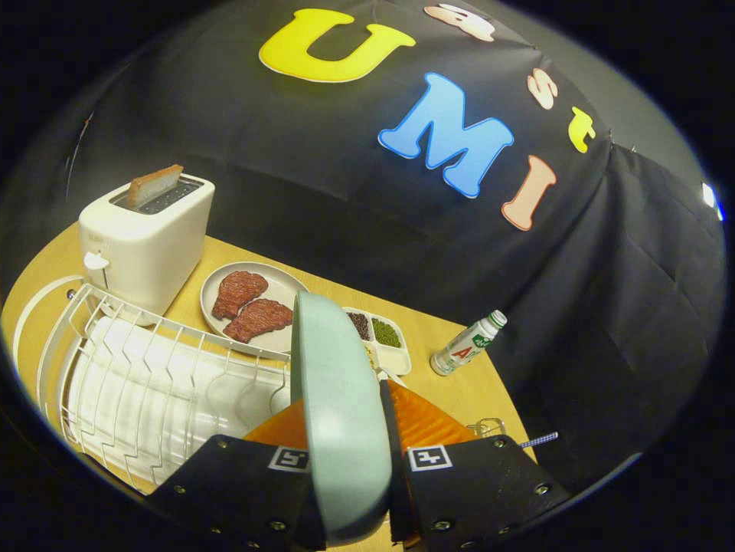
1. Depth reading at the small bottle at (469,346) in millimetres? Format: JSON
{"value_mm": 429}
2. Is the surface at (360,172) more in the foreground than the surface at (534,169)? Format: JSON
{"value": true}
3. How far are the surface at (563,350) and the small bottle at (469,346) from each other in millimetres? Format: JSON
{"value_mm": 652}
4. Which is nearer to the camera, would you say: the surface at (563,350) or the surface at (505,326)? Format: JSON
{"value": "surface at (563,350)"}
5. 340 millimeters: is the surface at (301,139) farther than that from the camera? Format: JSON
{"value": true}
